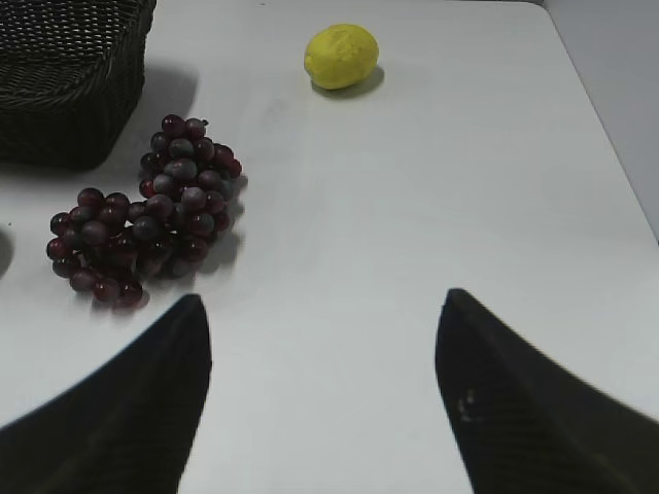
| gap fingertips the grape at (143, 212) | 29.9cm |
